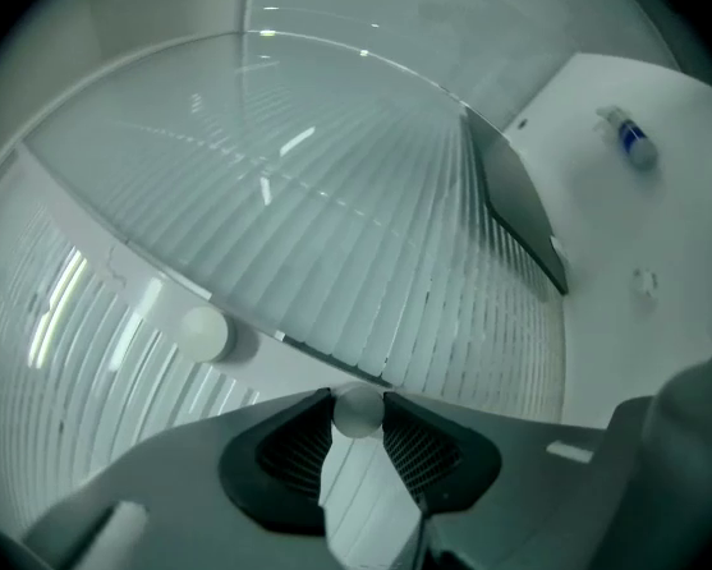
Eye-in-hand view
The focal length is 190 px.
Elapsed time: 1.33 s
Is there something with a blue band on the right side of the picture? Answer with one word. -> Yes
What is the depth value of the small white round knob located at (358,412)? Answer in a sentence. -> The distance from the camera to the small white round knob located at (358,412) comes out to 92 mm.
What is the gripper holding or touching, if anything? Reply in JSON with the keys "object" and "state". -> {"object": "white round knob", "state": "between the gripper's fingertips"}
Please compare the surface at (499,372) and the surface at (189,257) and say which is nearer to the camera. Answer in a sentence. -> Depth-wise, of the surface at (499,372) and the surface at (189,257), the nearer is the surface at (189,257).
Depth comparison between the surface at (427,188) and the surface at (315,289): which is farther? Answer in a sentence. -> Comparing the surface at (427,188) with the surface at (315,289), the object at greater depth is the surface at (427,188).
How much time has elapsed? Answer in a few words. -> 1.33 seconds
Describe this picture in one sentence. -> A wide-angle view from a gripper shows its dark fingers around a white round knob, in front of a ribbed, shiny surface with white edging and a white area to the right where a small white and blue item sits.
